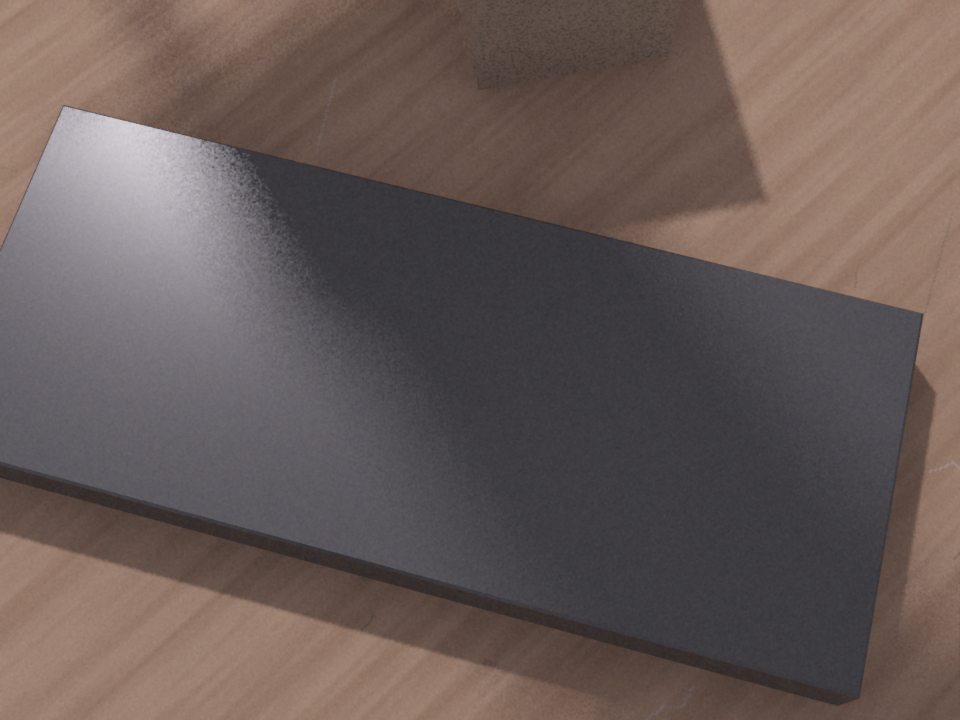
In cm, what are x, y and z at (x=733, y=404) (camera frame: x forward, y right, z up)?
(34.5, 6.8, -1.2)

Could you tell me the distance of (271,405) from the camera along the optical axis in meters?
0.345

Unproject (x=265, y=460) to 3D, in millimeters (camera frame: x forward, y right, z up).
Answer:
(340, -57, -26)

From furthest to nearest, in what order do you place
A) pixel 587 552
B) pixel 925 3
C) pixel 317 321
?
pixel 925 3, pixel 317 321, pixel 587 552

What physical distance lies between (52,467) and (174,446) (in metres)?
0.032

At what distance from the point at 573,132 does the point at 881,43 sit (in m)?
0.104

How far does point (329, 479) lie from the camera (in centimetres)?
33.8

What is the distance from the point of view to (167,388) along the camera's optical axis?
13.66 inches

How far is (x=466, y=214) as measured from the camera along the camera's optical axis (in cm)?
36.4

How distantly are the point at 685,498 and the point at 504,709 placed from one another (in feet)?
0.241

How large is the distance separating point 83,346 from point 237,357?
4.2 cm

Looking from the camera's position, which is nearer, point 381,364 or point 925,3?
point 381,364

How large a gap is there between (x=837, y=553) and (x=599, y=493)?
6.3cm

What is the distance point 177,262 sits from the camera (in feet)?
1.180

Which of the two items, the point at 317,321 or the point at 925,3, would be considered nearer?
the point at 317,321

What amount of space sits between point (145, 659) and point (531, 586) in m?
0.106

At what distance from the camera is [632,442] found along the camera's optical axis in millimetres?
342

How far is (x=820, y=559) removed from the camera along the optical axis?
13.02 inches

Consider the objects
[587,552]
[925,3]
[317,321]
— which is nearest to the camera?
[587,552]

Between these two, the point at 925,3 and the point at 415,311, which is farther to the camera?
the point at 925,3

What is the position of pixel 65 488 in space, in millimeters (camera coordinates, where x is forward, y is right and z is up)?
(348, -112, -35)

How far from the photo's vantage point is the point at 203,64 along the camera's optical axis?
0.408 meters

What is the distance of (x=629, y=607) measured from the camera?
0.327m
